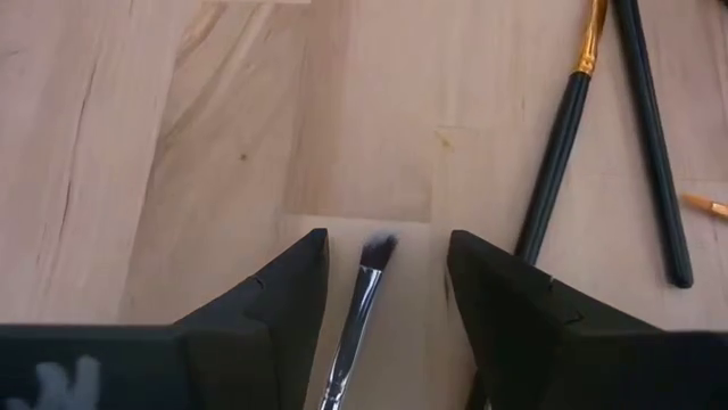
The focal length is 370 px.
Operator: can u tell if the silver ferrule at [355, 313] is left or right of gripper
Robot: left
